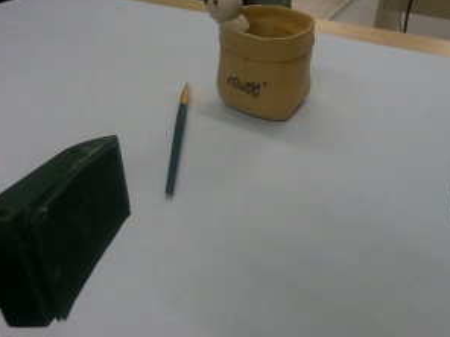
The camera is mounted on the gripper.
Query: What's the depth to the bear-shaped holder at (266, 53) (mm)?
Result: Somewhere near 251 millimeters.
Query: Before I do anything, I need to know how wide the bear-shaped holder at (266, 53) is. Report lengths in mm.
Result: About 77 millimeters across.
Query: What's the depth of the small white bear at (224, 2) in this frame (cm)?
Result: 24.5 centimeters from the camera.
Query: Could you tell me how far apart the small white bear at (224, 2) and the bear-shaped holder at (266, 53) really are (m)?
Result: About 0.049 meters, straight-line.
